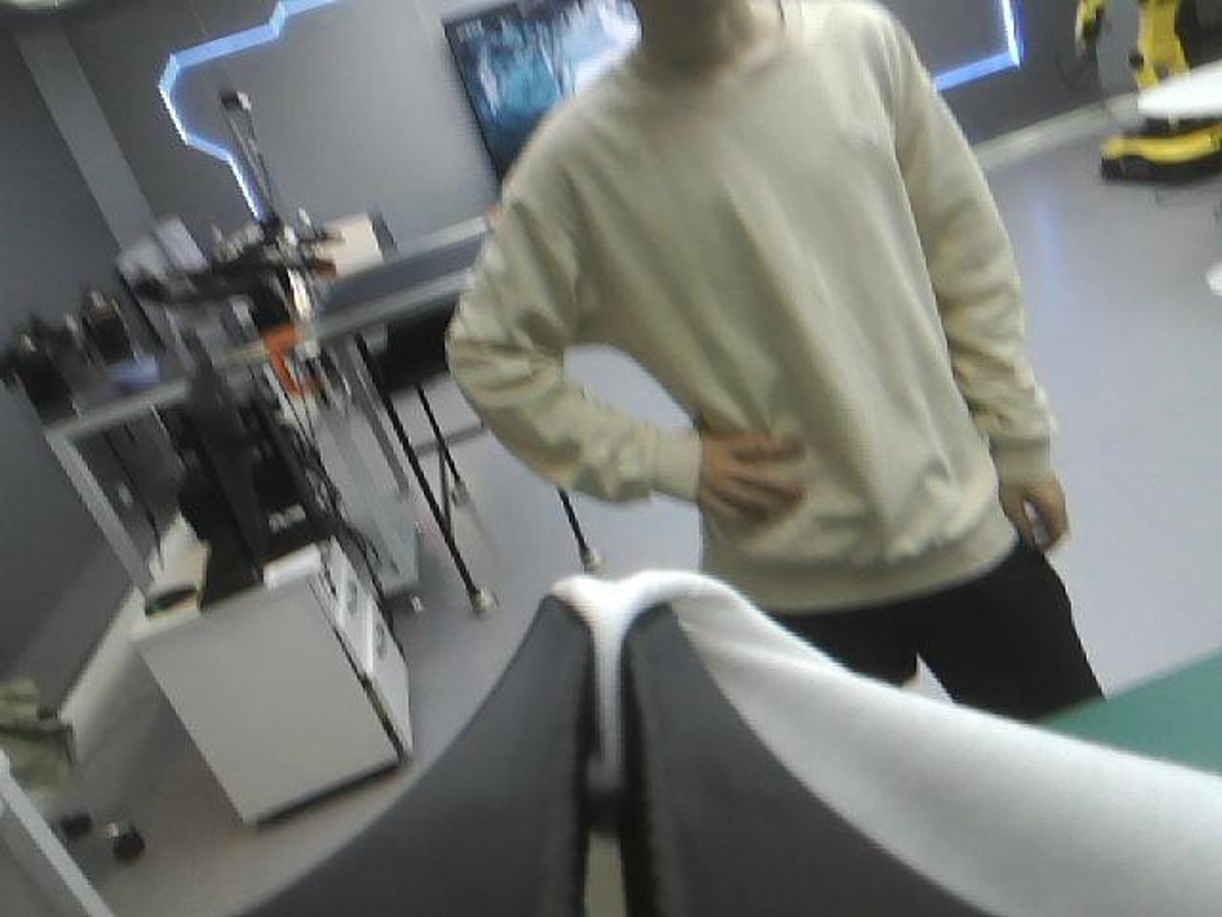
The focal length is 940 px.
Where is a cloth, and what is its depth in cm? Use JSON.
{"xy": [774, 230], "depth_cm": 85.5}
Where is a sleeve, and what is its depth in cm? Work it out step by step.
Pixel: (516, 325)
Edges: (481, 257), (633, 499)
Span in the image = sqrt((633 - 481)**2 + (499 - 257)**2) = 286 px
True span ~ 28.5 cm
Distance = focal length * true span / span in the image = 940 * 28.5 / 286 = 93.7 cm
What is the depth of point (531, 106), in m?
4.24
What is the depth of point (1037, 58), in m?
4.63
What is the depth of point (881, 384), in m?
0.92
